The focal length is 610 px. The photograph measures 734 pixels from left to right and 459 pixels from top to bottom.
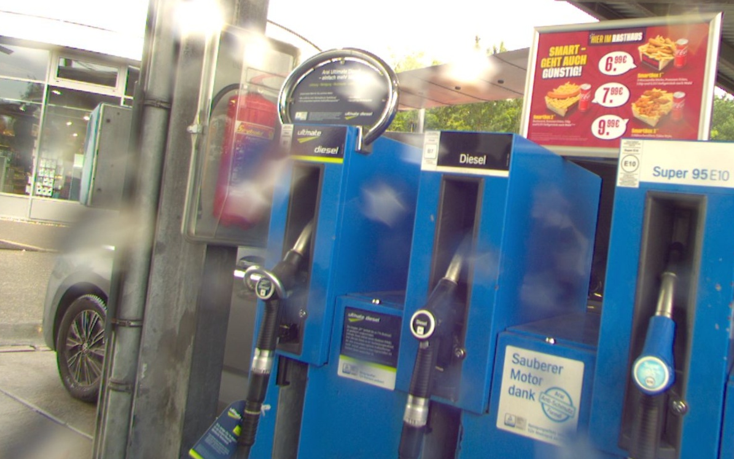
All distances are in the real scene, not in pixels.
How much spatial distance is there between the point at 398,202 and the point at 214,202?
58cm

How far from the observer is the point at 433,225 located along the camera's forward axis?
65.0 inches

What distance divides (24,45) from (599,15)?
592 inches

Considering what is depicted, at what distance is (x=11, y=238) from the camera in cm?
1070

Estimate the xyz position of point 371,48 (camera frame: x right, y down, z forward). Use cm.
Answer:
(1, -39, 135)

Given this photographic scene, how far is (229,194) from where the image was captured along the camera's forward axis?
1787mm

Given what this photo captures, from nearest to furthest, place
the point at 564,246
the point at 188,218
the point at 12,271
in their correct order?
the point at 564,246 → the point at 188,218 → the point at 12,271

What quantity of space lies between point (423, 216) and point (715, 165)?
714mm

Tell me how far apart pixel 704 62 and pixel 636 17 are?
7.2 inches

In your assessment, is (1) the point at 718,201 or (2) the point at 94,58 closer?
(1) the point at 718,201

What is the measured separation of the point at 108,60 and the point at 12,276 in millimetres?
7100

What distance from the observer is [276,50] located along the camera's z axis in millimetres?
1919

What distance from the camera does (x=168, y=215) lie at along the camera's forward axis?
2031 millimetres

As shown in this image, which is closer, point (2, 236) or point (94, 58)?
point (2, 236)

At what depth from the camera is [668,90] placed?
1175 millimetres

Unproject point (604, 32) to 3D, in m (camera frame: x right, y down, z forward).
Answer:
(0.48, -0.39, 1.18)

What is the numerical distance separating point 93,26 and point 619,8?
14.3 m

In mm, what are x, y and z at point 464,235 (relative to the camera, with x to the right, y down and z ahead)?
(295, 16, 1805)

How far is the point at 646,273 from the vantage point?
205cm

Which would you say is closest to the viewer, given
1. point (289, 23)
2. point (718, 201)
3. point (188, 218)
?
point (718, 201)

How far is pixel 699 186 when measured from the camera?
957mm

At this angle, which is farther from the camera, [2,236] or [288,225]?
[2,236]

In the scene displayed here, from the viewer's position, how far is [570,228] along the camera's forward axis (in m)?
1.42
